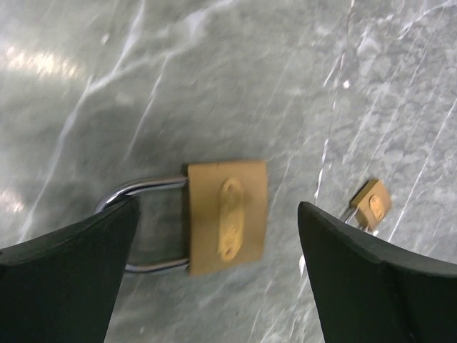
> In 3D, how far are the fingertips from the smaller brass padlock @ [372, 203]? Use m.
about 0.149 metres
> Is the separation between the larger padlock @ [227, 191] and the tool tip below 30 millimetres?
yes
